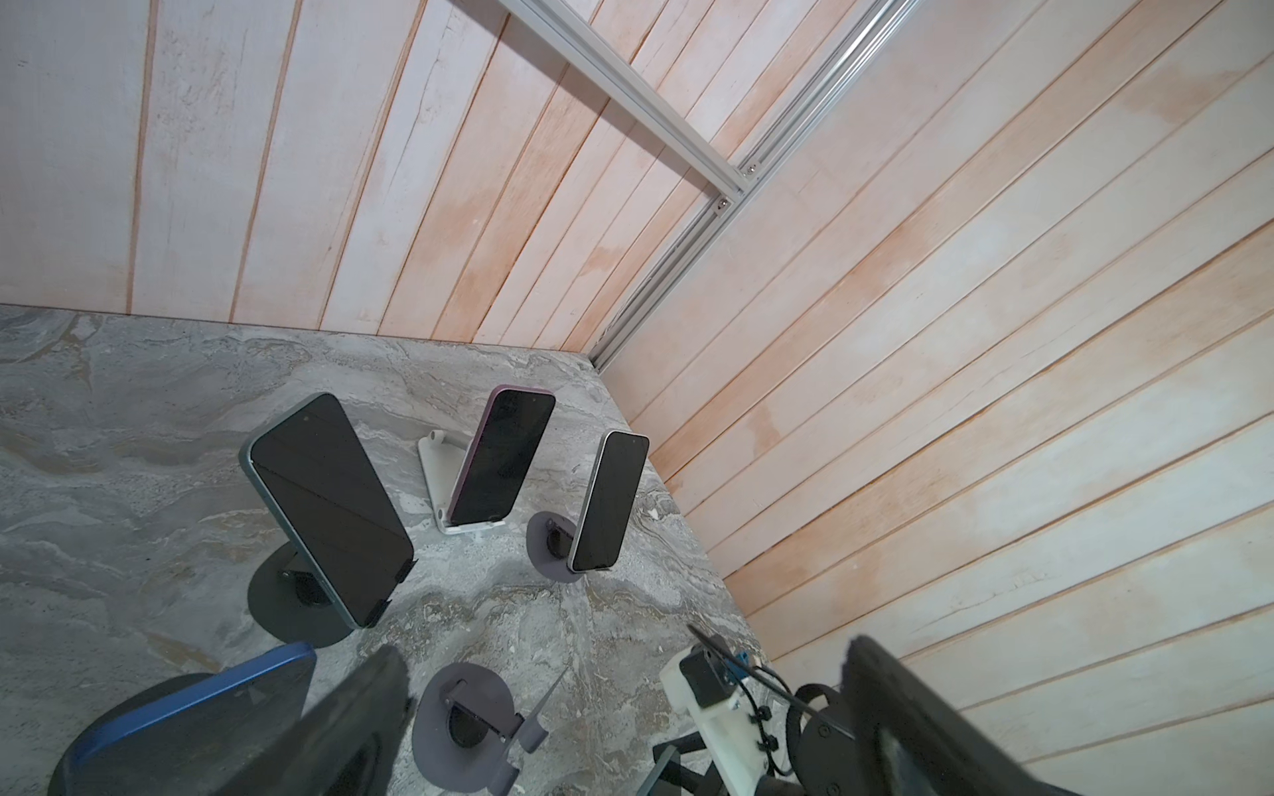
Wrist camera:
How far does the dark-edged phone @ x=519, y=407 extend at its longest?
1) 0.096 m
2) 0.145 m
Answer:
2)
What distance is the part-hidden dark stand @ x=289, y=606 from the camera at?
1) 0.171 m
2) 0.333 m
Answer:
2)
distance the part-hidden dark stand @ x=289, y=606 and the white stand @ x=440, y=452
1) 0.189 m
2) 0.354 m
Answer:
1)
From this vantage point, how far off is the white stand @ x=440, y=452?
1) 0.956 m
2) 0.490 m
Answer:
2)
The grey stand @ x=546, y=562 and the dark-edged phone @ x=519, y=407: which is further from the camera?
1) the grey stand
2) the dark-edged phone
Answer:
1)
